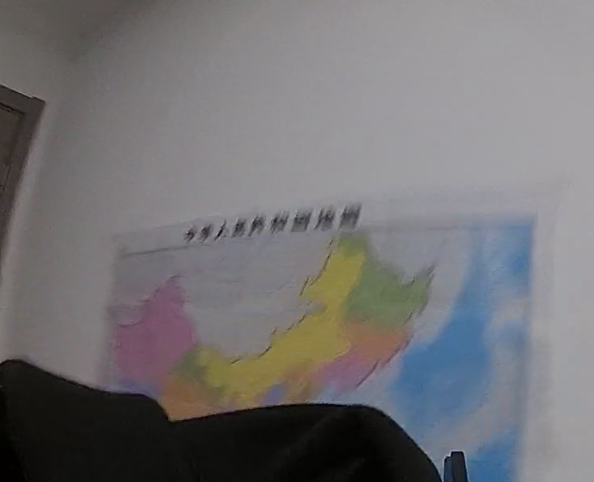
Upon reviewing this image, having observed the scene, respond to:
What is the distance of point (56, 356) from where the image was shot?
1.176 meters

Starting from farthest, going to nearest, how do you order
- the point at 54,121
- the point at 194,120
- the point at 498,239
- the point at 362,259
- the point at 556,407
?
the point at 54,121, the point at 194,120, the point at 362,259, the point at 498,239, the point at 556,407

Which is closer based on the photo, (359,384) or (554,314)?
(554,314)

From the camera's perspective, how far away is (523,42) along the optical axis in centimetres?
69.6

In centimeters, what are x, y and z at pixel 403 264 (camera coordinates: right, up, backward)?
(14.9, -3.2, -68.2)

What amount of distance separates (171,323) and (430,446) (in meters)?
0.548

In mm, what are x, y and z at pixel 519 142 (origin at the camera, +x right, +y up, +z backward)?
(303, 150, -646)

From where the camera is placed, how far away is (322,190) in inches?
31.71

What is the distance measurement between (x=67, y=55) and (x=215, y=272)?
1342 mm

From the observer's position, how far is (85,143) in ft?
4.578

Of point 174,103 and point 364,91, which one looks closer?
point 364,91

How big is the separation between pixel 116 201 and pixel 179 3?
0.644 m

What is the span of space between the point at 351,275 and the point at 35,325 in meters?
1.046

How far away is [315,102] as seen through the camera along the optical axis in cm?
88.5

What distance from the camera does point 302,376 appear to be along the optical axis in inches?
28.28

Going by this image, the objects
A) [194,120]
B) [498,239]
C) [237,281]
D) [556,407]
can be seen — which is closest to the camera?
[556,407]

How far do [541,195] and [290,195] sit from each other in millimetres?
405

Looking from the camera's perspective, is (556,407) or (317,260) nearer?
(556,407)

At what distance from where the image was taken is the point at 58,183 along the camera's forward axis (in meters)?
1.440

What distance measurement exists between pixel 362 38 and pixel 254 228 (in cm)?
40.3

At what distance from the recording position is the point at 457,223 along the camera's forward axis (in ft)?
2.157

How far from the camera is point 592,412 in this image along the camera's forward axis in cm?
48.0

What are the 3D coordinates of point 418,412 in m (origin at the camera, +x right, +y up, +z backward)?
(0.154, -0.222, -0.602)
